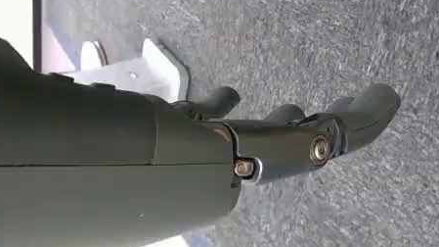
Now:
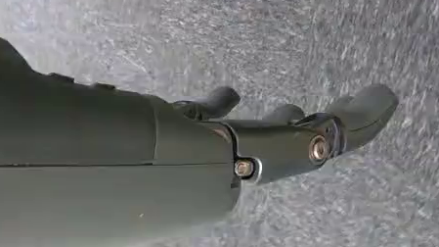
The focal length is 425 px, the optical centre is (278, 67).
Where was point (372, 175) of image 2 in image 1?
[424, 133]
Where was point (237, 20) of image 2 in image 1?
out of view
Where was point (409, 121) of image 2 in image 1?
out of view
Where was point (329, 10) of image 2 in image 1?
out of view
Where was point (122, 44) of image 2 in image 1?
out of view
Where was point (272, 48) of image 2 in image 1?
out of view
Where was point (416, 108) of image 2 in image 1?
out of view
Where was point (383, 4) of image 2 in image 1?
out of view
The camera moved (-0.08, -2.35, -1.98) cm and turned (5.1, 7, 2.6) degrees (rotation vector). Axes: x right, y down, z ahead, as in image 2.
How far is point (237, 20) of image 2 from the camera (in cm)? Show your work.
Match in image 1: out of view, so can't triangulate
Estimated depth ≈ 90.0 cm
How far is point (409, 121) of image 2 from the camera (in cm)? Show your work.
Match in image 1: out of view, so can't triangulate
Estimated depth ≈ 63.9 cm
